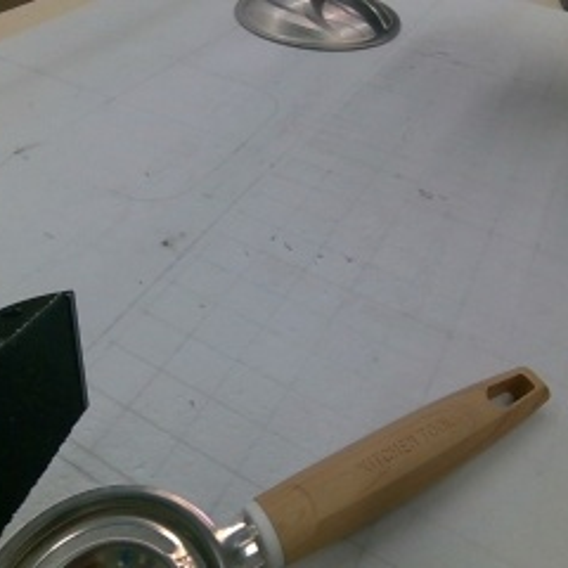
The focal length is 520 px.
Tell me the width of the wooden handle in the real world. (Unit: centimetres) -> Approx. 2.3 cm
